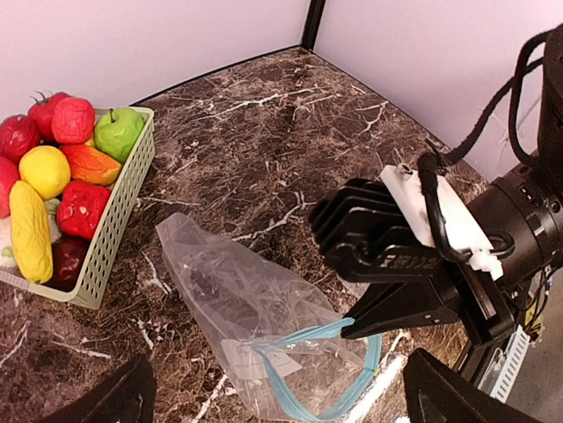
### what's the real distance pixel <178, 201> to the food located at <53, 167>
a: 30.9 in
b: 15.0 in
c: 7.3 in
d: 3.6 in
c

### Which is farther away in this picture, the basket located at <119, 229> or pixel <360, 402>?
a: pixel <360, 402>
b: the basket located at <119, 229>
b

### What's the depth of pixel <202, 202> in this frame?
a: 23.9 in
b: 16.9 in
b

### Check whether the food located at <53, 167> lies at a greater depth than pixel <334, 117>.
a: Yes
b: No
b

